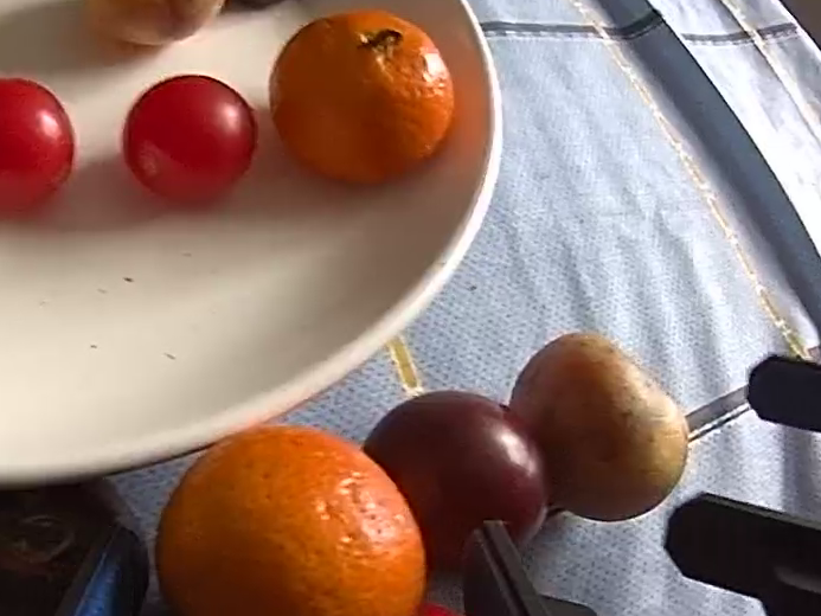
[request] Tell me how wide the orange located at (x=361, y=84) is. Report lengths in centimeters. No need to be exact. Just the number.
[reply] 4
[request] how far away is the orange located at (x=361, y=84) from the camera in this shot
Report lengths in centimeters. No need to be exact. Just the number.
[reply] 16
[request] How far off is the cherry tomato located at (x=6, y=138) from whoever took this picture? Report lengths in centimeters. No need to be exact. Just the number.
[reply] 14
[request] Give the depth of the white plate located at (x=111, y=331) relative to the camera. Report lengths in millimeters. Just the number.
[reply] 155
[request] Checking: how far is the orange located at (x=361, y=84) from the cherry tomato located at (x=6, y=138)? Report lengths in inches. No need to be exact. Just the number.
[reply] 3
